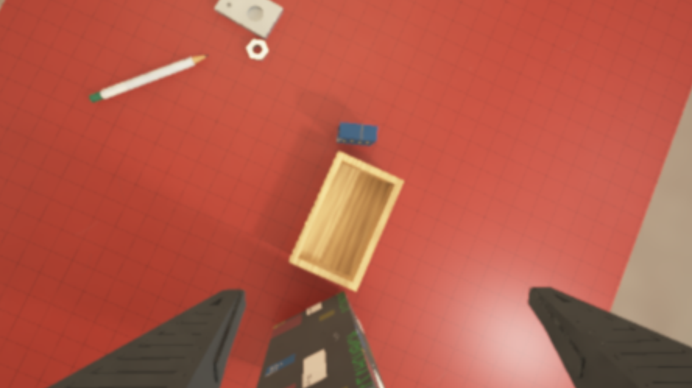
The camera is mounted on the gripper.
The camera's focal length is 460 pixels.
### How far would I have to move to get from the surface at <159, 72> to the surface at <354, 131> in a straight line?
~215 millimetres

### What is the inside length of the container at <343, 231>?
~105 millimetres

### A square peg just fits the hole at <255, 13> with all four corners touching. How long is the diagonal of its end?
~18 millimetres

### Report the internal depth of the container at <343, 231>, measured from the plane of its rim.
~35 millimetres

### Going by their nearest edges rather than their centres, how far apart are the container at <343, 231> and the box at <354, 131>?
~13 millimetres

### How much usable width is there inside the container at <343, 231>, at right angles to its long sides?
~59 millimetres

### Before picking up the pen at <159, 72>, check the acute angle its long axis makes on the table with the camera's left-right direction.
~23°

